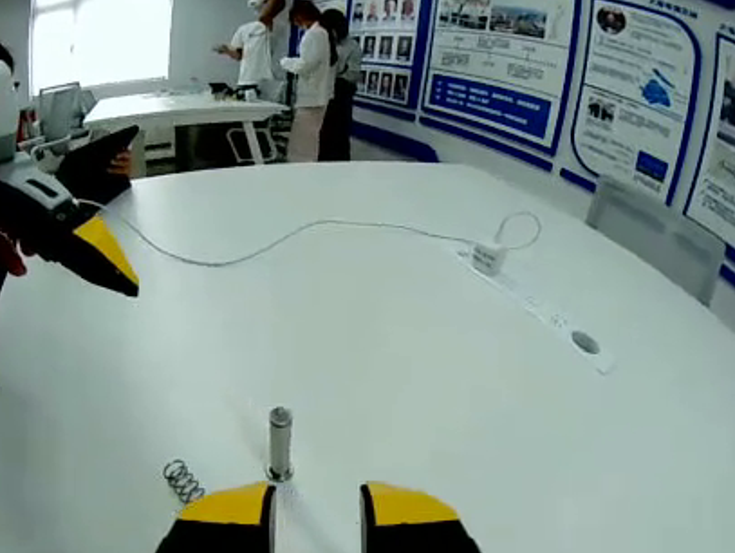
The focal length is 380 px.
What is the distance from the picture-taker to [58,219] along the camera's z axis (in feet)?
0.479

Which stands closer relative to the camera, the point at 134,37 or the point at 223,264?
the point at 223,264

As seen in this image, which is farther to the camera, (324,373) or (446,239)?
(446,239)

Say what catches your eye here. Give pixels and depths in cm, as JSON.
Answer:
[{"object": "upright pin", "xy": [279, 443], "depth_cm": 18.3}]

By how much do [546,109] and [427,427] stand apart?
90.81 inches

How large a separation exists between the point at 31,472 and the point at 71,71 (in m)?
4.740

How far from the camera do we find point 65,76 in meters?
2.824

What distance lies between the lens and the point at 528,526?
19.4cm

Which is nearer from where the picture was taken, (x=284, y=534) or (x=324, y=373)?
(x=284, y=534)

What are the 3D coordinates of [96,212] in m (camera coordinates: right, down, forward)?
(-0.420, -0.111, 0.485)

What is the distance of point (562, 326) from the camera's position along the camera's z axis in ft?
1.379

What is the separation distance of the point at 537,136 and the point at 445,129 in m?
0.783

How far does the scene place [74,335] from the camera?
0.260 metres

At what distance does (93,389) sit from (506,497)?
0.306 m

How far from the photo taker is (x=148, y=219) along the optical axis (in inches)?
19.07

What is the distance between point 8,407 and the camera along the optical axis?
17.6cm

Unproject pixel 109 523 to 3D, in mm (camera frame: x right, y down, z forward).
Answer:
(-140, 137, 142)

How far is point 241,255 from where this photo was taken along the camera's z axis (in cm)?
42.8
